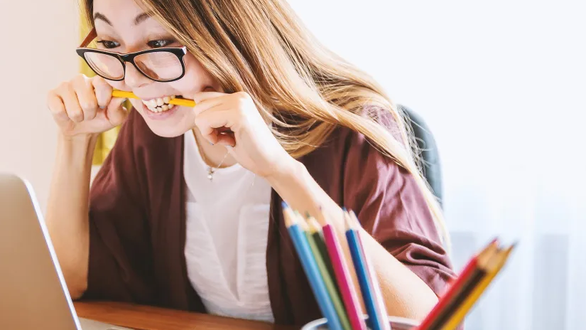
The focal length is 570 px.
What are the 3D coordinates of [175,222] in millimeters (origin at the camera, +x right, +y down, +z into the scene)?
(-240, 118, 1161)

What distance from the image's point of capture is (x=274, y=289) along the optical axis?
1.06 metres

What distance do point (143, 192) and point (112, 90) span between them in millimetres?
262

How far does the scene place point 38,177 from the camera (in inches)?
96.2

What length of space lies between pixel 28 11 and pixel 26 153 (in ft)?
1.95

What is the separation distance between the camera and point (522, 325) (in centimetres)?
165

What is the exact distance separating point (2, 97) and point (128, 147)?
4.82 feet

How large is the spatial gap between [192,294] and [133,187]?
0.87 ft

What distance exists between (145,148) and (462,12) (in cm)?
101

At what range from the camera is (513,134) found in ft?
5.39

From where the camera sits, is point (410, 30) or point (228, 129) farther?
point (410, 30)

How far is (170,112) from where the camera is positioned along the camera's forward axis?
38.9 inches

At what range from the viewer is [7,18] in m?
2.37

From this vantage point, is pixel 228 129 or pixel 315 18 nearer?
pixel 228 129

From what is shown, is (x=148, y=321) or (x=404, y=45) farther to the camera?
(x=404, y=45)

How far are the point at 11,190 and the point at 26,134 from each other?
2151mm

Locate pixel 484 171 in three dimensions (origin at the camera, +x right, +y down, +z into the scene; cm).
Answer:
(56, 2, 168)

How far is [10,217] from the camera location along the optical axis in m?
0.49

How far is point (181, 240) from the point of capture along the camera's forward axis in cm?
116

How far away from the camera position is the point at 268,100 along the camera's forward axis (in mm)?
998

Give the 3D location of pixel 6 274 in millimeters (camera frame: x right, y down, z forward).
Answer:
(-254, 97, 502)

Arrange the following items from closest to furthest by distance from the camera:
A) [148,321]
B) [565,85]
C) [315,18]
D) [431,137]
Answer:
[148,321]
[431,137]
[565,85]
[315,18]

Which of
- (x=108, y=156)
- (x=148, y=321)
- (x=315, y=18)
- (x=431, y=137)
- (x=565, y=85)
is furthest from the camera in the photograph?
(x=315, y=18)
